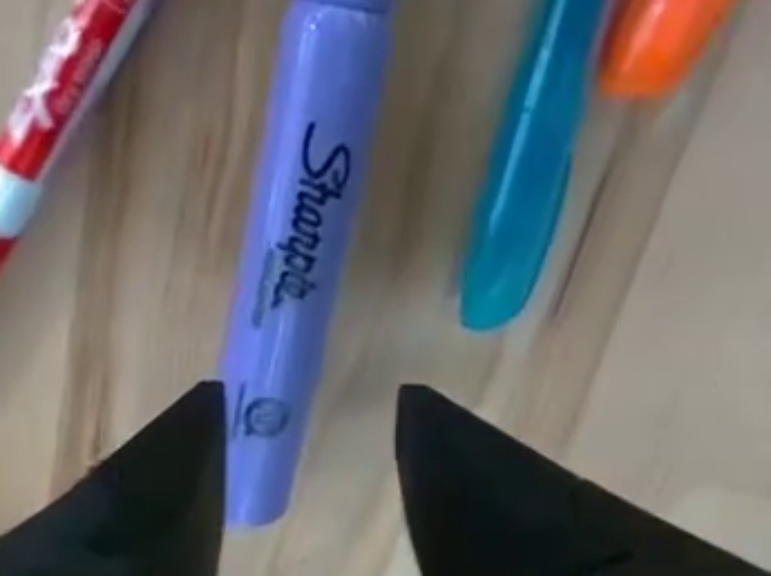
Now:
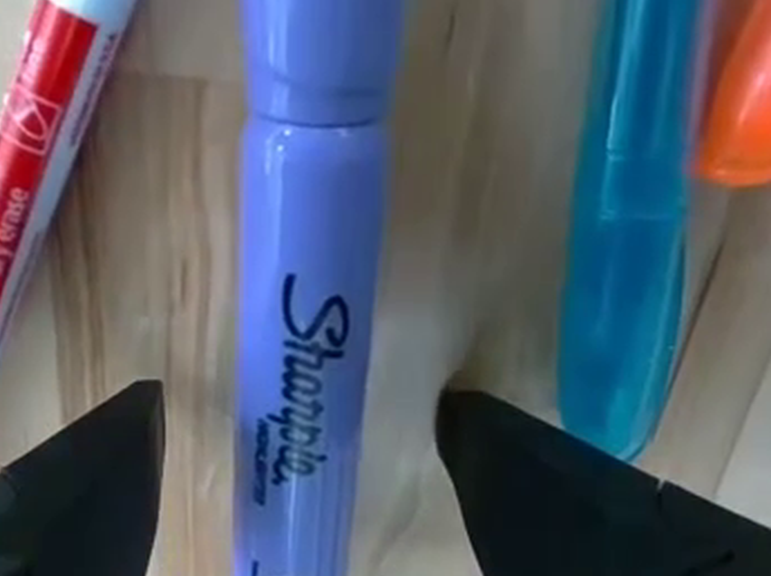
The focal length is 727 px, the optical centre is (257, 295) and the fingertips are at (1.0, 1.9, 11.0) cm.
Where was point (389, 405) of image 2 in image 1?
[356, 276]
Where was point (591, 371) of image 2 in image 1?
[493, 242]
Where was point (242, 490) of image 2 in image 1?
[242, 313]
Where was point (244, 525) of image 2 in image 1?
[240, 345]
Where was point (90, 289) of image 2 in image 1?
[126, 153]
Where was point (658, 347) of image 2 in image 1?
[544, 228]
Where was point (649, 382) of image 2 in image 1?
[532, 259]
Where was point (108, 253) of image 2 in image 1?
[146, 124]
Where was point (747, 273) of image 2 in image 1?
[627, 183]
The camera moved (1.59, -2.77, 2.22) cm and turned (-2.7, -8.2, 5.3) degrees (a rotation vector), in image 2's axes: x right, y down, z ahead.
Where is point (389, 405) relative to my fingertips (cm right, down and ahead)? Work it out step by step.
Match in image 1: (356, 276)
Lens distortion: small
Corrected for the turn = (356, 276) rotated by (2.7, 8.2, -5.3) degrees = (461, 226)
Parallax in y = 226 - 405 = -179 px
Pixels from centre = 226 - 295 = -69 px
Depth = (focal length · move down - pixels from centre · move ahead) / parallax = (727 · (-2.77) - (-69) · 2.22) / (-179) = (-2013.79 - (-153.18)) / (-179) = -1860.61 / (-179) = 10.4 cm
Right of the camera = (x - centre x) · depth / focal length = (389 - 257) · 10.4 / 727 = 1.9 cm
Down from the camera = (y - centre y) · depth / focal length = (405 - 295) · 10.4 / 727 = 1.6 cm
From the fingertips = (right, down, depth) - fingertips = (1.9, 1.6, 10.4) - (1.0, 1.9, 11.0) = (0.9, -0.3, -0.6) cm
Between the fingers? yes
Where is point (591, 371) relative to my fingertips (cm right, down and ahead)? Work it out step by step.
Match in image 1: (493, 242)
Lens distortion: small
Corrected for the turn = (493, 242) rotated by (2.7, 8.2, -5.3) degrees = (608, 175)
Parallax in y = 175 - 371 = -196 px
Pixels from centre = 175 - 295 = -120 px
Depth = (focal length · move down - pixels from centre · move ahead) / parallax = (727 · (-2.77) - (-120) · 2.22) / (-196) = (-2013.79 - (-266.4)) / (-196) = -1747.39 / (-196) = 8.9 cm
Right of the camera = (x - centre x) · depth / focal length = (591 - 257) · 8.9 / 727 = 4.1 cm
Down from the camera = (y - centre y) · depth / focal length = (371 - 295) · 8.9 / 727 = 0.9 cm
From the fingertips = (right, down, depth) - fingertips = (4.1, 0.9, 8.9) - (1.0, 1.9, 11.0) = (3.1, -1.0, -2.1) cm
Between the fingers? maybe
